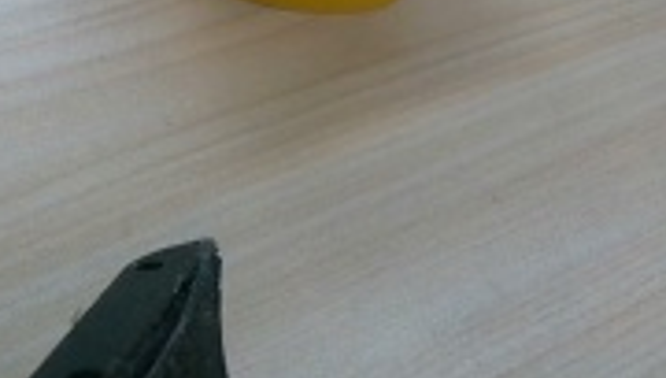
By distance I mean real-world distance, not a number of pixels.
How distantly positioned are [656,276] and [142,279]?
114 mm

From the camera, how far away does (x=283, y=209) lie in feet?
0.542

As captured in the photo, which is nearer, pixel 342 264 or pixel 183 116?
pixel 342 264

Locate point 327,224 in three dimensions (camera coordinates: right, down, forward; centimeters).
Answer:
(-0.1, 0.7, 16.3)

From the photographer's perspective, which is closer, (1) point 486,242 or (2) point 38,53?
(1) point 486,242

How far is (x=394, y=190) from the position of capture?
17.0 cm

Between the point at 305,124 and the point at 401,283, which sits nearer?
the point at 401,283

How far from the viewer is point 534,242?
0.164m

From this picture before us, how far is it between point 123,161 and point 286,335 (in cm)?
5.2

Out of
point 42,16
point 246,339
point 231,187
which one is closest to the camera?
point 246,339

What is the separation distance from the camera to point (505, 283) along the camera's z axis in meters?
0.158

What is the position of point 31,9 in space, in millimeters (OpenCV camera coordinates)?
(-70, -42, 196)

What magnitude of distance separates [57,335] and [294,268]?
44mm

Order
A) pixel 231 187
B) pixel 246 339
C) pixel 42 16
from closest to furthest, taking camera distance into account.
pixel 246 339
pixel 231 187
pixel 42 16

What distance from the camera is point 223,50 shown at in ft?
0.629

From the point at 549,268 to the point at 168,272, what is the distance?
0.309ft

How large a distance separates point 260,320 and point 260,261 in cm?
1.3

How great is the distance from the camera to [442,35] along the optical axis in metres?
0.200

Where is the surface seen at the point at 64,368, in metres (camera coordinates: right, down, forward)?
(-0.023, 0.016, 0.071)

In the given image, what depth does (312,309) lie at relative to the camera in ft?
0.496

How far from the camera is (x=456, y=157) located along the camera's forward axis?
0.580ft

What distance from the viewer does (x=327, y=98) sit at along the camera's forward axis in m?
0.185

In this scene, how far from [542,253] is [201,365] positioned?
0.093 metres
